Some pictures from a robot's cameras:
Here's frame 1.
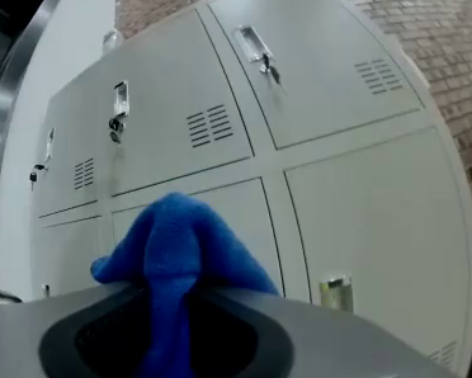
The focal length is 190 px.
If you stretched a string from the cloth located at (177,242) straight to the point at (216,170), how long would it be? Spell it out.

Twenty centimetres

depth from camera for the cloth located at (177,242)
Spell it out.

Nine centimetres

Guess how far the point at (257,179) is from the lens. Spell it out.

Twenty-seven centimetres

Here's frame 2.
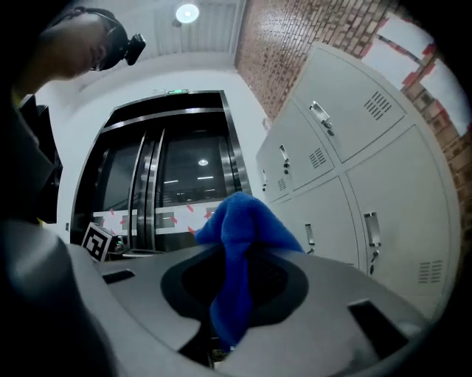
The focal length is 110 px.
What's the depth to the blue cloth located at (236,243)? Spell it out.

Nine centimetres

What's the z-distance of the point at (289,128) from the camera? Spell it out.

Fifty-two centimetres

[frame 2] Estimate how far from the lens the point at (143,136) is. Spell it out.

One hundred fourteen centimetres

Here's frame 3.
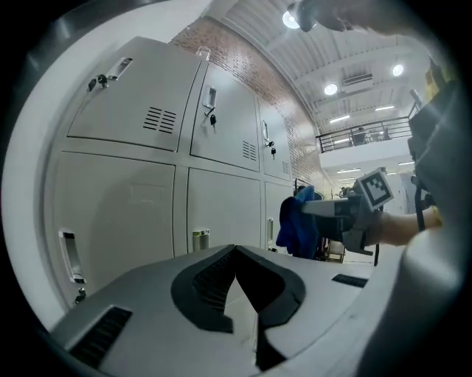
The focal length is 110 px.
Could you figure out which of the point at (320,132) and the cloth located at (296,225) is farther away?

The point at (320,132)

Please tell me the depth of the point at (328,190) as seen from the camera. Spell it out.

Four hundred forty-one centimetres

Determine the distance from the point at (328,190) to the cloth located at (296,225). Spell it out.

Five hundred ninety-nine centimetres

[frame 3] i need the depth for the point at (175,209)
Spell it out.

Twenty-two centimetres

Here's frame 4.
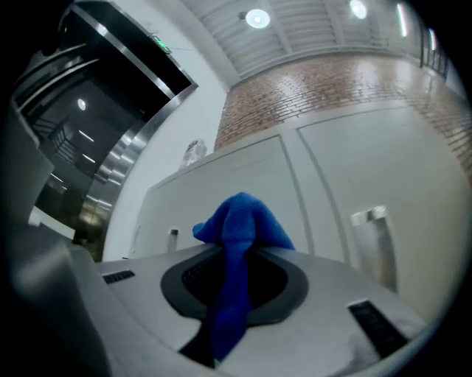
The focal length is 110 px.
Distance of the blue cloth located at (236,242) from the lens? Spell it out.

Nine centimetres

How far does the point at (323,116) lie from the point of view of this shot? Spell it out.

Fourteen centimetres

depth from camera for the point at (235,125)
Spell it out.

One hundred seventeen centimetres

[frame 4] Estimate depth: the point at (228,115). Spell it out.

One hundred forty centimetres

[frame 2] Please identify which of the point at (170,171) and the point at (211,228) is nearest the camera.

The point at (211,228)

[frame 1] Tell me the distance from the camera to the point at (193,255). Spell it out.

Nine centimetres

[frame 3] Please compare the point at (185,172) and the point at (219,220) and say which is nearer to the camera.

The point at (185,172)

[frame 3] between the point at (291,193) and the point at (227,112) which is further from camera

The point at (291,193)

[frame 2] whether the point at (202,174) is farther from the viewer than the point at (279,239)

Yes

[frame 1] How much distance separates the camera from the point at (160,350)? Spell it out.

Eight centimetres

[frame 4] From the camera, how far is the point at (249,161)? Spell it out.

Eighteen centimetres

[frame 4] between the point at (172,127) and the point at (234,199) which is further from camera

The point at (172,127)

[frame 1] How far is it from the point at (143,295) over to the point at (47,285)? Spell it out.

Forty-nine centimetres

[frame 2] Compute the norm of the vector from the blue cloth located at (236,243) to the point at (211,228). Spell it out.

Three centimetres

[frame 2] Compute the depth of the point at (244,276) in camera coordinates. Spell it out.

Nine centimetres

